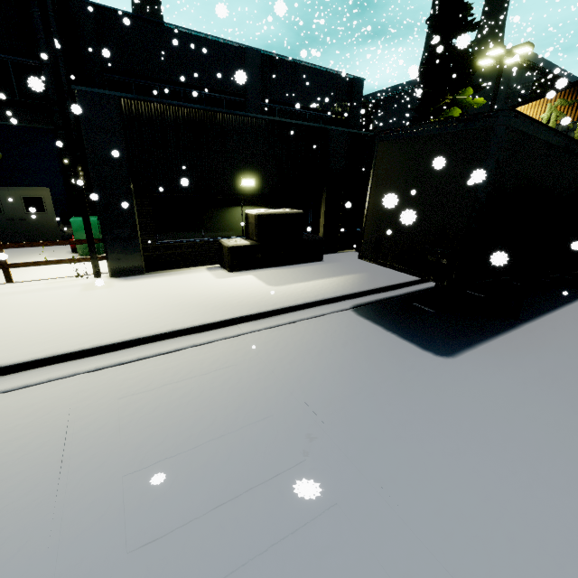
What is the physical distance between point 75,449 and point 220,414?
1.74 metres

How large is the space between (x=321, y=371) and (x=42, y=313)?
20.4 feet

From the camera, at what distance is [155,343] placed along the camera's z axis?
569 cm

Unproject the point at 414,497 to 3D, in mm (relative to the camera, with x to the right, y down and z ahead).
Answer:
(1327, 2209, 3066)

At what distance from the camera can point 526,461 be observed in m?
3.51

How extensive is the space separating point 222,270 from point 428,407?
7.55m

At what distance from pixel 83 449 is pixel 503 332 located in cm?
821

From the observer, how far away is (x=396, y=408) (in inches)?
169

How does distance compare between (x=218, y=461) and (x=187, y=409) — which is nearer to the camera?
(x=218, y=461)

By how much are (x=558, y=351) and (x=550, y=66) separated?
41114 millimetres

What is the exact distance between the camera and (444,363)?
546cm

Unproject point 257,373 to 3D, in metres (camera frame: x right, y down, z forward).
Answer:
(-0.54, 1.46, 5.00)

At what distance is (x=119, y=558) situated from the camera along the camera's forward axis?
2.50 metres

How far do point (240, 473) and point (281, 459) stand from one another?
1.62 ft

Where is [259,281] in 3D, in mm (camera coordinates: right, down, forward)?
(-912, -238, 8977)

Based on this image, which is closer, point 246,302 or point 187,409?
point 187,409

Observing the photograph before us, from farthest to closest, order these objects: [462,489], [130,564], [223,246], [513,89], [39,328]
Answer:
[513,89] → [223,246] → [39,328] → [462,489] → [130,564]

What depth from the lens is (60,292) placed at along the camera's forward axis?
765 cm

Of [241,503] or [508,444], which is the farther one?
[508,444]

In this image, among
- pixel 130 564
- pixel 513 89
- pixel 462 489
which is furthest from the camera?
pixel 513 89

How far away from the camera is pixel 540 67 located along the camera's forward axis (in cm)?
2984

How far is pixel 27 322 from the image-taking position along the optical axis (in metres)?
5.98

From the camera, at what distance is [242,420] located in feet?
13.1
